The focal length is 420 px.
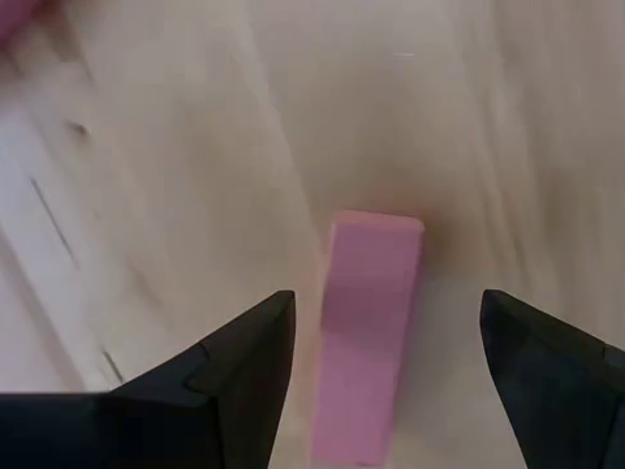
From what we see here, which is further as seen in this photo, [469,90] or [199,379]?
[469,90]

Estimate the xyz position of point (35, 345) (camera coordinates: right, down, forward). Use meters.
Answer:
(-0.086, 0.035, 0.140)

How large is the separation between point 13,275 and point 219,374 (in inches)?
4.03

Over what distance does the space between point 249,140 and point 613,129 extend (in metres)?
0.096

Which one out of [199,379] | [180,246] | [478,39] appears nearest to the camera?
[199,379]

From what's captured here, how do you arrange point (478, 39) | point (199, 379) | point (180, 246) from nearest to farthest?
point (199, 379) < point (478, 39) < point (180, 246)

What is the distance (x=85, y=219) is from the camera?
12.6 centimetres

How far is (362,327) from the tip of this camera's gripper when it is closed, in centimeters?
0.9

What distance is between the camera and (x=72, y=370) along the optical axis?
0.141 meters

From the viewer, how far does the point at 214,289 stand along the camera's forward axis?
0.128 m

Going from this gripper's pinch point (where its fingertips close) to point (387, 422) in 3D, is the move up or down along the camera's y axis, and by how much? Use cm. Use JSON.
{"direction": "down", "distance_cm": 3.2}

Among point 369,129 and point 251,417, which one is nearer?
point 251,417

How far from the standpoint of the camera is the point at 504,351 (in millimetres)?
88

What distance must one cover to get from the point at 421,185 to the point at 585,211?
4.6cm

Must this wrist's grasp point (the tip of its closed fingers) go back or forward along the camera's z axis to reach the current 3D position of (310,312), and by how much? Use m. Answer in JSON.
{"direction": "forward", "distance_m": 0.019}

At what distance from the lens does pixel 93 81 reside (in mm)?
115

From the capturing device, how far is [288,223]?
12.0 centimetres

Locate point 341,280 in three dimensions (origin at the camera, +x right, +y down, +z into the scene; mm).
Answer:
(8, 12, 106)

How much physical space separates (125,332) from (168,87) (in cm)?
7.4

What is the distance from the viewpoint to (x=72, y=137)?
0.120 metres

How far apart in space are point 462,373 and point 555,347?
0.201ft

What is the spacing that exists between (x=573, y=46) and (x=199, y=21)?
93 millimetres

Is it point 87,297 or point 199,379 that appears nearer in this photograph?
point 199,379

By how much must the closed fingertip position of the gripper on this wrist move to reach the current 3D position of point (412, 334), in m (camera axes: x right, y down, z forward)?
(0.009, 0.010, 0.017)

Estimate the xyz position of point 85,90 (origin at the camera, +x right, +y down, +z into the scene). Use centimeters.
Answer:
(-5.9, -3.8, 11.6)

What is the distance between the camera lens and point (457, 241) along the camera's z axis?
0.380ft

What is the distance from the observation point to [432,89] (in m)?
0.106
